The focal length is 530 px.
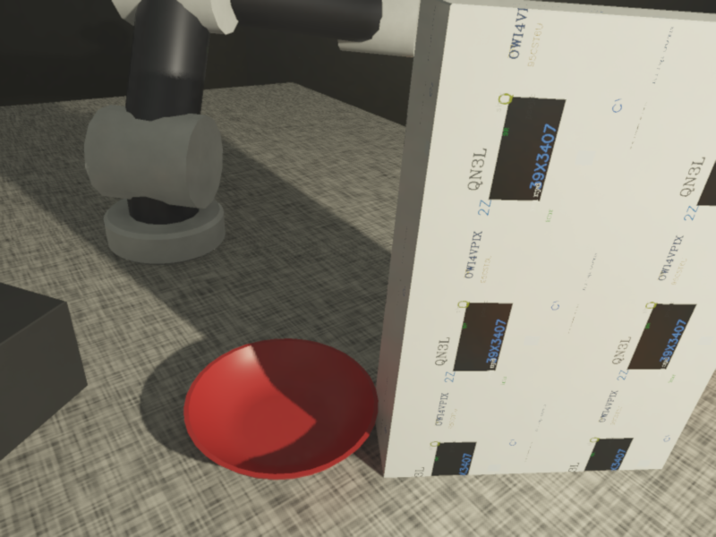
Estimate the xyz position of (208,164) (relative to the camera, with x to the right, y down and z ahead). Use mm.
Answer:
(-153, -107, 549)

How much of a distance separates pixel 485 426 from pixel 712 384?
0.25 metres

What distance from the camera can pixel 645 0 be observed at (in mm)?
2409

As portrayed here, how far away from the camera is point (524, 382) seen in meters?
0.31

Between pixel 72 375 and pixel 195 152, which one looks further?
pixel 195 152

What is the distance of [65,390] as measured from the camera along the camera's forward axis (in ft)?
1.22

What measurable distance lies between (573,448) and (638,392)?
5.6 centimetres

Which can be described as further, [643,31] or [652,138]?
[652,138]

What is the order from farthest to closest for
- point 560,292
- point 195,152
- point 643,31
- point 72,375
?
1. point 195,152
2. point 72,375
3. point 560,292
4. point 643,31

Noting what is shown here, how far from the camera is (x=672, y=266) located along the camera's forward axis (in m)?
0.28

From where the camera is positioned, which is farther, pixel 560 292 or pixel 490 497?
pixel 490 497

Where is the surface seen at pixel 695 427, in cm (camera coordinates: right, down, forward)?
(25.2, 11.9, 39.9)

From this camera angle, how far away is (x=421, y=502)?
1.075 ft

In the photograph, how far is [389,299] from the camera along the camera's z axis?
0.33 meters

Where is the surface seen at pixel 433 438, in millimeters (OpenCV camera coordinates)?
(46, 103, 325)

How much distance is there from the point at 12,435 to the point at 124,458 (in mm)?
71

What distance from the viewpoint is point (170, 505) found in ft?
1.03

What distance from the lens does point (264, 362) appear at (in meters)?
0.40

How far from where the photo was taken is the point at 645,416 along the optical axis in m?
0.33

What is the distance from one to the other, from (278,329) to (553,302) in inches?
10.04

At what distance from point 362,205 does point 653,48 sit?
503 mm

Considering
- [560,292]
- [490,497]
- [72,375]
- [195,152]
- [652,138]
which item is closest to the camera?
[652,138]

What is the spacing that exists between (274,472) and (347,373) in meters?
0.09
